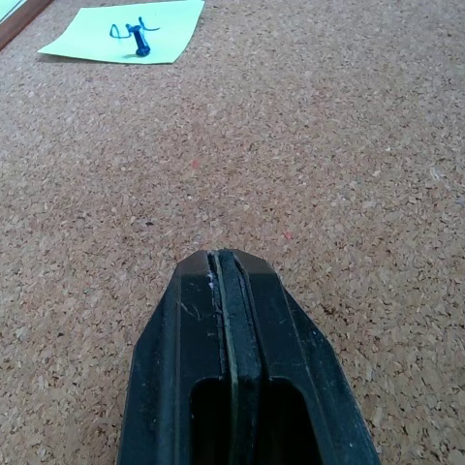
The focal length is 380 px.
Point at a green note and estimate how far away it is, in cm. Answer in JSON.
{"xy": [87, 39], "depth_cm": 20.8}
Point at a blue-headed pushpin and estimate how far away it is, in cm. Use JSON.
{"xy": [137, 31], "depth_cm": 19.7}
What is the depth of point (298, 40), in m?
0.177
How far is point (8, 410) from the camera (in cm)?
9.5
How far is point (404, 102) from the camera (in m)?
0.141
